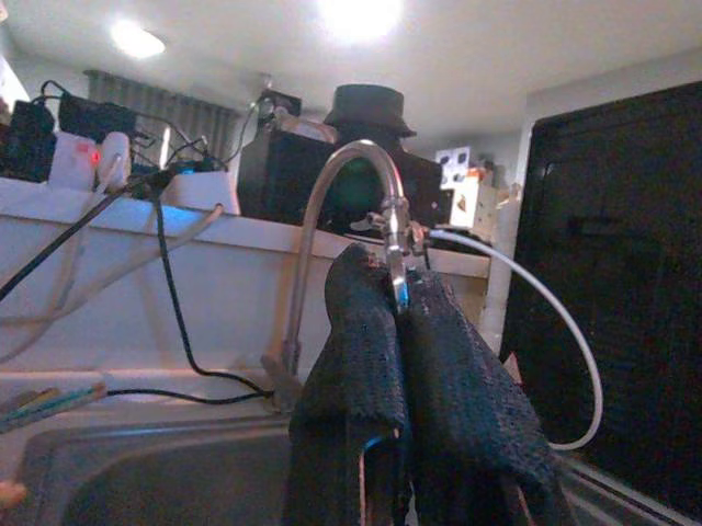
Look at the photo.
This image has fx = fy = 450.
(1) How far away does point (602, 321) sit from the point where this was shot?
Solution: 51.3 cm
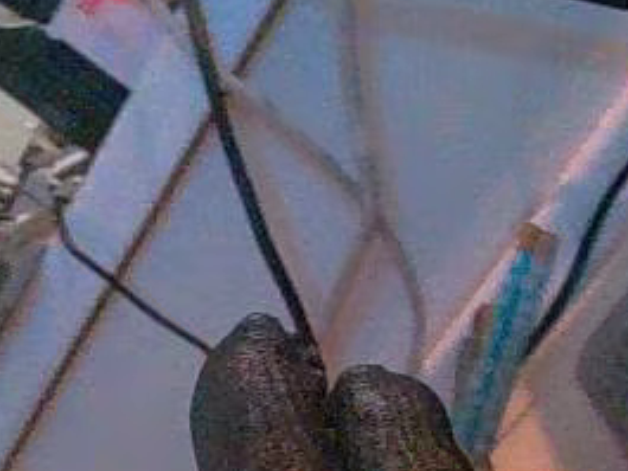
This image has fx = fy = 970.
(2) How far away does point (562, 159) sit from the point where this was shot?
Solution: 45.3 cm
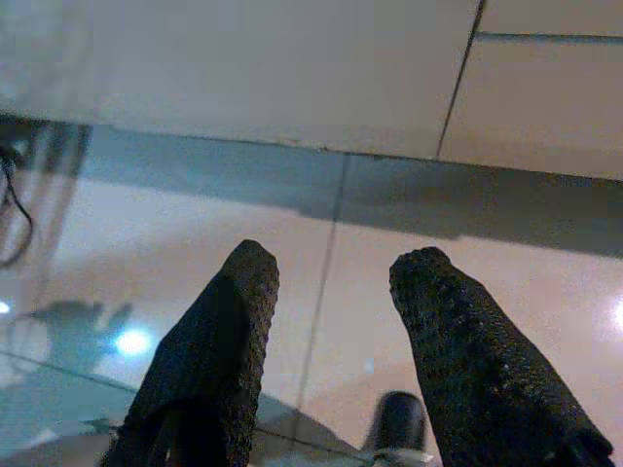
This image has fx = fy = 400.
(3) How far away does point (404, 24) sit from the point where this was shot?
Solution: 30.9 cm
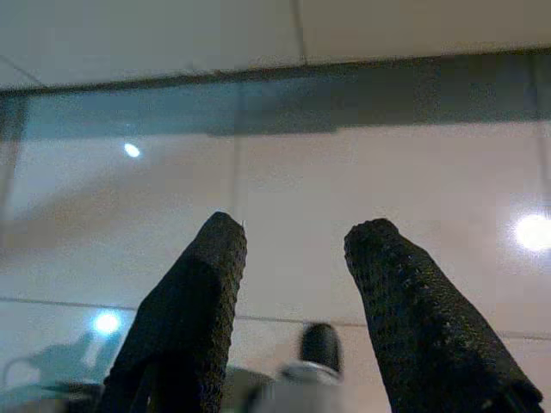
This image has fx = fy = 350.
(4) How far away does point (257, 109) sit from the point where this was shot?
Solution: 76.0 cm
